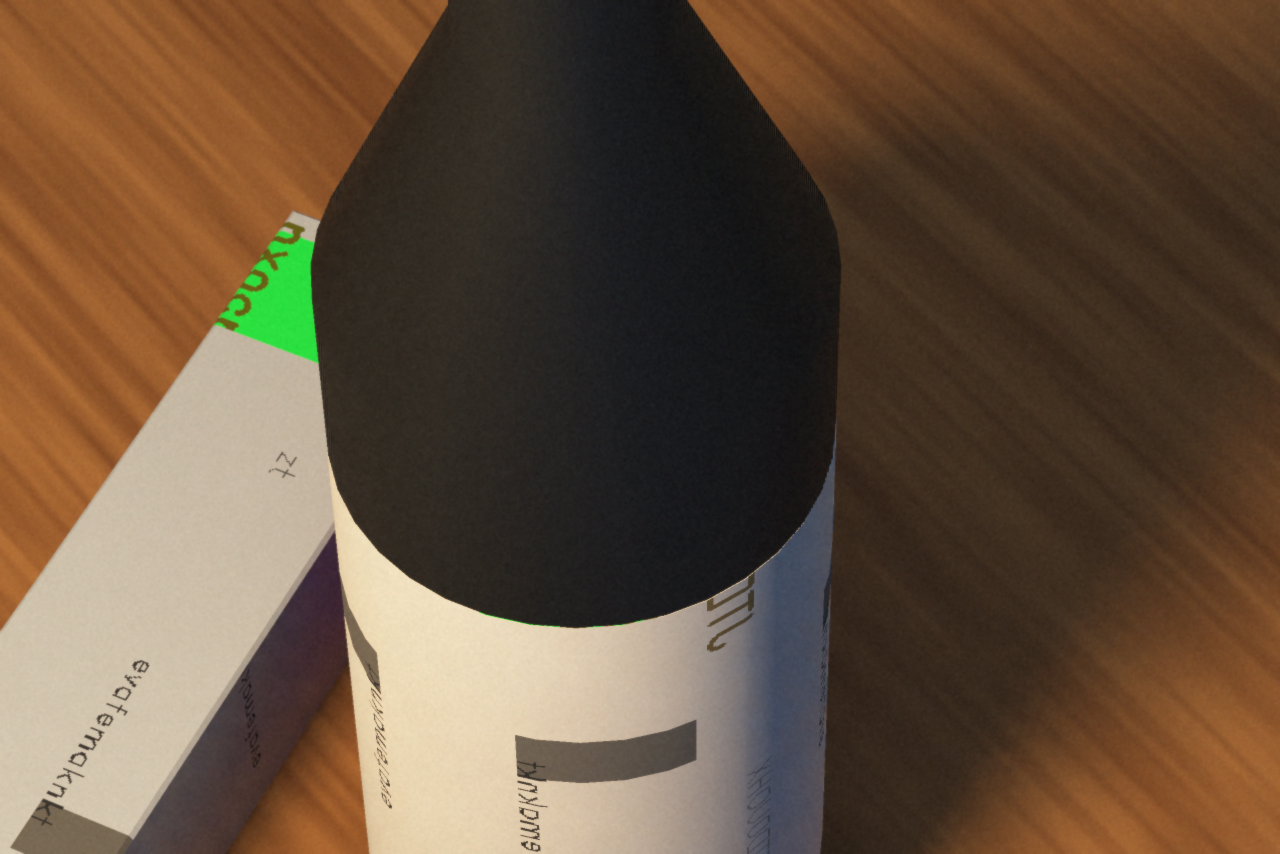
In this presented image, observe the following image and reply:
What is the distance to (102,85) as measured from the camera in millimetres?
937

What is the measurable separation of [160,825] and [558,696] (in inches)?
5.07

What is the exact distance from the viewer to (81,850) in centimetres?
77.4

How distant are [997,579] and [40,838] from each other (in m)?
0.190

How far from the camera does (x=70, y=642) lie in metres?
0.801

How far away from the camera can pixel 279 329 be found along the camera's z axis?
0.844 metres

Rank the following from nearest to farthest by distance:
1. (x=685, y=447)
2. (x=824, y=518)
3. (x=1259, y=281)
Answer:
(x=685, y=447), (x=824, y=518), (x=1259, y=281)

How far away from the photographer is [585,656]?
0.673 meters

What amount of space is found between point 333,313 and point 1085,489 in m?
0.254

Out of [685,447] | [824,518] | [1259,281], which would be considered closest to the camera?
[685,447]

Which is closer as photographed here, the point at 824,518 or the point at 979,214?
the point at 824,518

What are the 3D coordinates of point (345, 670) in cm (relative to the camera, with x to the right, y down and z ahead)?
(-5.4, 4.5, 84.7)

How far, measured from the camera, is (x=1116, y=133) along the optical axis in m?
0.926

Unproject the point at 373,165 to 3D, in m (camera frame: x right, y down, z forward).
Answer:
(-0.037, -0.036, 0.643)

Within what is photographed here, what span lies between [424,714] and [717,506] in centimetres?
7.1

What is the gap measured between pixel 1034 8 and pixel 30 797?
288 millimetres

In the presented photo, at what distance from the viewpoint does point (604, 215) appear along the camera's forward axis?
62.1 centimetres

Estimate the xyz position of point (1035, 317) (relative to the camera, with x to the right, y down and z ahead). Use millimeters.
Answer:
(77, -21, 897)

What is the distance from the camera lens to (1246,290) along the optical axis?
35.44 inches

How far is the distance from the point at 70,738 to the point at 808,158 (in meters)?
0.215

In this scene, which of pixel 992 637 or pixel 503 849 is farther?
pixel 992 637

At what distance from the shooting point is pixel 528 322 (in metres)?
0.628
